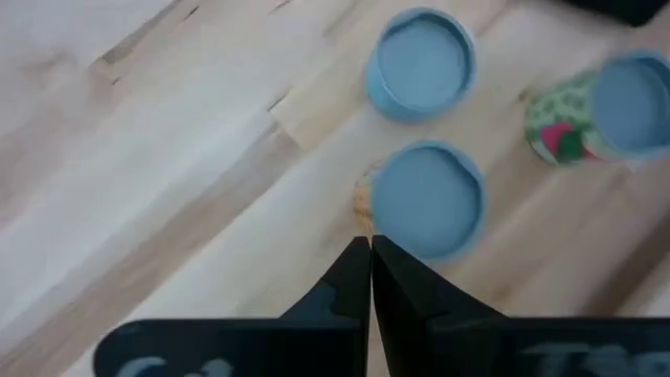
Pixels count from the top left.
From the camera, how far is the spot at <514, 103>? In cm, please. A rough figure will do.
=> That's 25 cm.
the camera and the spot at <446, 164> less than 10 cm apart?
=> no
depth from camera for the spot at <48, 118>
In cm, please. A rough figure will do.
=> 21 cm.
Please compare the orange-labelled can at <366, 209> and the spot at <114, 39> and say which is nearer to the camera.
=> The orange-labelled can at <366, 209> is closer.
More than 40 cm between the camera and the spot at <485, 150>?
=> no
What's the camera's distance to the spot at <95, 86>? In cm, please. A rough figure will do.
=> About 21 cm from the camera.
